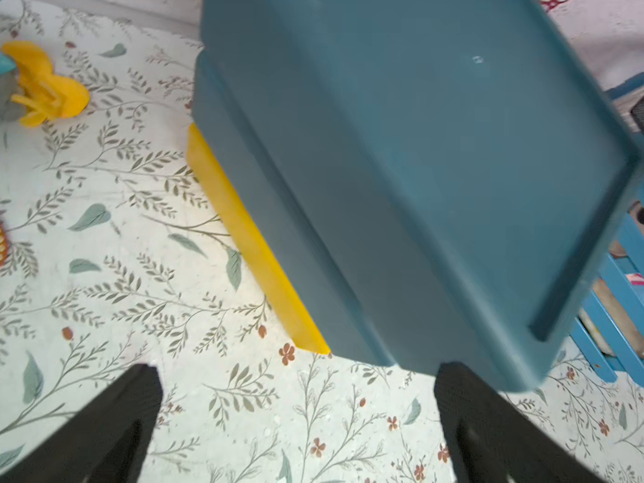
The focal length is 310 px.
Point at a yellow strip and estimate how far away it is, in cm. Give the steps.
Pixel: (295, 319)
Edges: (188, 140), (315, 352)
Size in the image = sqrt((315 - 188)^2 + (352 - 140)^2) = 247 px
Physical size ≈ 19.8 cm
Depth = focal length * physical size / size in the image = 310 * 19.8 / 247 = 24.9 cm
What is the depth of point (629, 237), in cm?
35.4
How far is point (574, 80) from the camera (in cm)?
18.6
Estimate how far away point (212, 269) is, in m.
0.29
